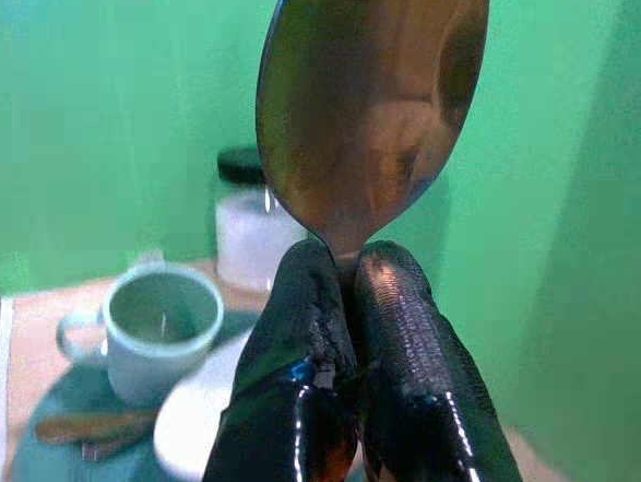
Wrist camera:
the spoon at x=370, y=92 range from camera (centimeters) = 8.2
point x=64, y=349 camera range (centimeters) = 29.9
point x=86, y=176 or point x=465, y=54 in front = point x=465, y=54
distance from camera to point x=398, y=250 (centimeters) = 9.1
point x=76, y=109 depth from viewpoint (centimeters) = 41.0
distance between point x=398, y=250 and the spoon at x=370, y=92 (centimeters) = 3.2
